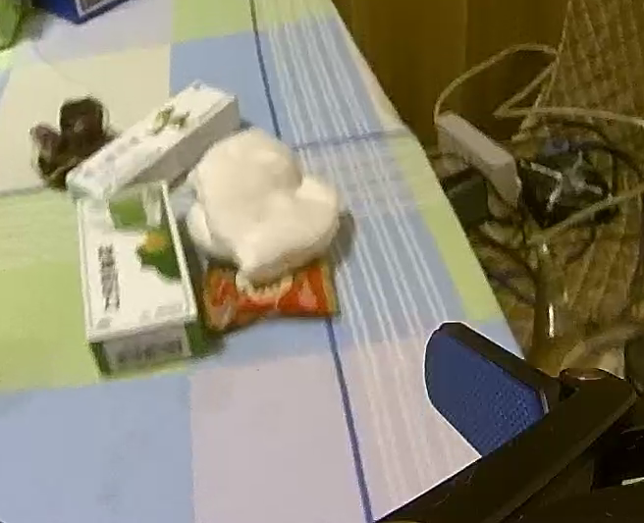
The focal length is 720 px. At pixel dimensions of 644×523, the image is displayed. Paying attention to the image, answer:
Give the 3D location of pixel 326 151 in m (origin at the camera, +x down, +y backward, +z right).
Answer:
(-0.074, -0.497, 0.003)

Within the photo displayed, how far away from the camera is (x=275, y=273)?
390 millimetres

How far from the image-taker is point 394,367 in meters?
0.37

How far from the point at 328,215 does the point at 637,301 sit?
1.794 ft

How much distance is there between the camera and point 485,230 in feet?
2.93

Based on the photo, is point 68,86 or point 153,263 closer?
point 153,263

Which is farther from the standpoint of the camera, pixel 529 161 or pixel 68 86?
pixel 529 161

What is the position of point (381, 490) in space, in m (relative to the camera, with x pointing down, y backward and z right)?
(0.103, -0.321, 0.029)

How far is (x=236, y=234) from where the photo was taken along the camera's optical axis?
0.39 m

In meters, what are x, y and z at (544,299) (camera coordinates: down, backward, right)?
(0.039, -0.652, 0.203)

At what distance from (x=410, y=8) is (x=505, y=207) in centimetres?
30.0

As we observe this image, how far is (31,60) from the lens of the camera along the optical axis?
604mm

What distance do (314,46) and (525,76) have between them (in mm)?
582

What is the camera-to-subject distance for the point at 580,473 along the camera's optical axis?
0.258 feet

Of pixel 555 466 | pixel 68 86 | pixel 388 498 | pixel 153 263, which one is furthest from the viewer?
pixel 68 86

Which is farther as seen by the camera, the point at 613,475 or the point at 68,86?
the point at 68,86

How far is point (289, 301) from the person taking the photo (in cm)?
38.7

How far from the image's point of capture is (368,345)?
381mm

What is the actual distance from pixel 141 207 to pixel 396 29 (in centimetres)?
65.2

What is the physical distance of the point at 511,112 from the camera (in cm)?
104.1

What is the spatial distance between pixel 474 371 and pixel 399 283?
0.964ft

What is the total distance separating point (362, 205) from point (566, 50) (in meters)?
0.63

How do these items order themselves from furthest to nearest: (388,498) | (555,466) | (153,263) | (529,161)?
(529,161), (153,263), (388,498), (555,466)
